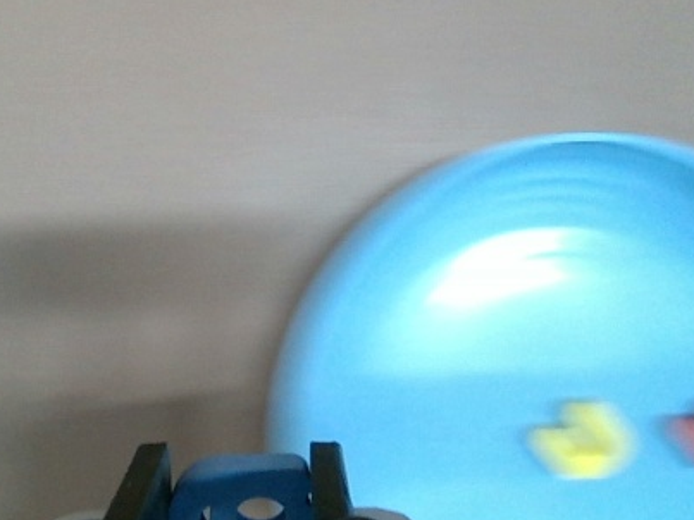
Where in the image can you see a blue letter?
(238,508)

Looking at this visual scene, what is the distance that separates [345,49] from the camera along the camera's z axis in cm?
23.2

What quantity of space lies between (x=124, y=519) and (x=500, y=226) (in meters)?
0.155

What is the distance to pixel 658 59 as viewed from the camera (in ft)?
0.819

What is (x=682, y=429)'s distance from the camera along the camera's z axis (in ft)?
0.812

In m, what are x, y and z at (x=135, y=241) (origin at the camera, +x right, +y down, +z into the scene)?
(-0.073, -0.006, 0.224)

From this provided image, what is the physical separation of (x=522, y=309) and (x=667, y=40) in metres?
0.112

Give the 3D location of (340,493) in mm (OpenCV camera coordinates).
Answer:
(-2, 47, 135)

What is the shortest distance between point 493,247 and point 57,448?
16.5cm

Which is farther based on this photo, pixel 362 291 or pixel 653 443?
pixel 653 443

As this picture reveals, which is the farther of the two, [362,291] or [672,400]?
[672,400]

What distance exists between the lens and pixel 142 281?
0.739 ft

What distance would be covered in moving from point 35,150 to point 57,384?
8.1 cm

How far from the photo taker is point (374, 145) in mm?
235

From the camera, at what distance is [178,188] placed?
0.740ft

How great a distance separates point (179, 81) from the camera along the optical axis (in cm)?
22.4

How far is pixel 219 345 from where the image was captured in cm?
23.0

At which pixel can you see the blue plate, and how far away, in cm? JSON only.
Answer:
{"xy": [555, 386], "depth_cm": 24.1}
